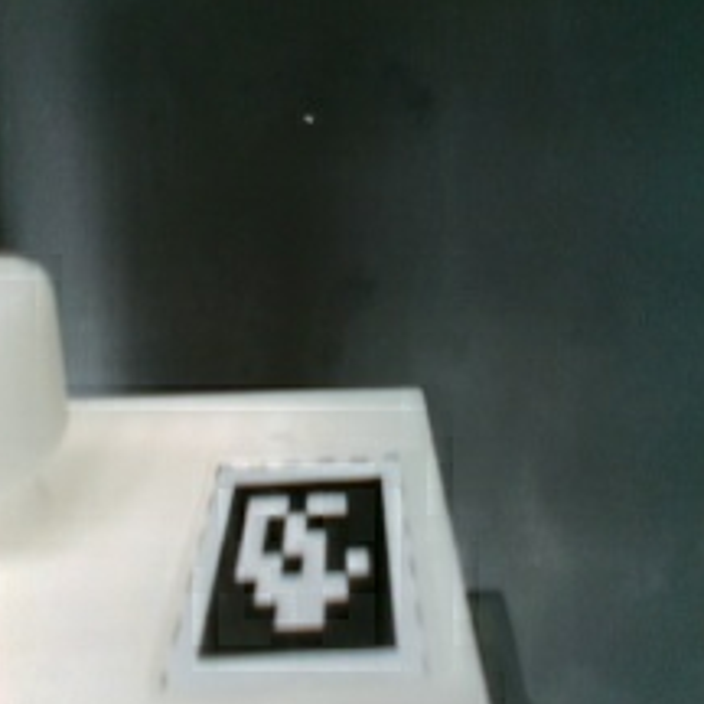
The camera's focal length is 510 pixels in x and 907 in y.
Q: Would you say pixel 109,239 sits under 31 cm away from the camera?
(1) Yes
(2) No
A: 1
Q: How far is pixel 581,532 from where the picture was taken?
(1) 9.7 cm
(2) 6.1 cm
(3) 15.4 cm
A: 3
Q: For this image, determine the depth of pixel 334,34.
(1) 8.0 cm
(2) 5.0 cm
(3) 20.6 cm
(4) 12.9 cm
A: 4
Q: Distance, pixel 676,363 to pixel 581,532?
(1) 3.7 cm
(2) 14.5 cm
(3) 7.4 cm
(4) 1.9 cm
A: 1
Q: i need the depth for pixel 76,330
(1) 14.2 cm
(2) 3.7 cm
(3) 7.3 cm
(4) 27.9 cm
A: 1
Q: I want to know how far pixel 249,148 is from the camera.
(1) 13.4 cm
(2) 8.3 cm
A: 1
Q: Where along the depth axis is pixel 412,216, counting from the camera?
(1) 13.7 cm
(2) 25.8 cm
(3) 7.2 cm
(4) 3.8 cm
A: 1
